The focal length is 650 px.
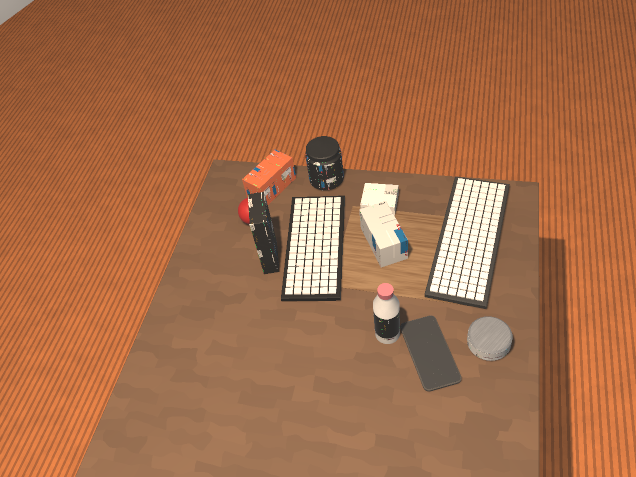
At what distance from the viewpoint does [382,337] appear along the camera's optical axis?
131.0cm

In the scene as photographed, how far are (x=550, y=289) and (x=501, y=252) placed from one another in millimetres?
780

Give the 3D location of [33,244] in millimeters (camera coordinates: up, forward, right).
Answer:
(-23, 2501, -1095)

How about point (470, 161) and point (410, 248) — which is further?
point (470, 161)

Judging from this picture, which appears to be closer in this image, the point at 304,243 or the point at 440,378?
the point at 440,378

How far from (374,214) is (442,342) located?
33.0 centimetres

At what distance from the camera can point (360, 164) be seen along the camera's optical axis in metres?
2.588

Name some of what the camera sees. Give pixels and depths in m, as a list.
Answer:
- box [384,234]: 1.422 m
- keyboard [314,249]: 1.485 m
- phone [430,353]: 1.292 m

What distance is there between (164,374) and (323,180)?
0.589m

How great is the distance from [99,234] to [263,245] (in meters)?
1.319

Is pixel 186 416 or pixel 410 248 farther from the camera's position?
pixel 410 248

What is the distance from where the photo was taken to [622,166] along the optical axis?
243.1cm

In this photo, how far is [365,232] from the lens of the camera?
1491 millimetres

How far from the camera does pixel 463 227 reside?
1479 mm

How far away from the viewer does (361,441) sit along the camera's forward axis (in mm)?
1201

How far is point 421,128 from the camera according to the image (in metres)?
2.684

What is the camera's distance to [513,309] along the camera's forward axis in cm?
134.5

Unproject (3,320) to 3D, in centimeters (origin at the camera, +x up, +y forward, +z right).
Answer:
(-28.8, 228.3, -110.5)
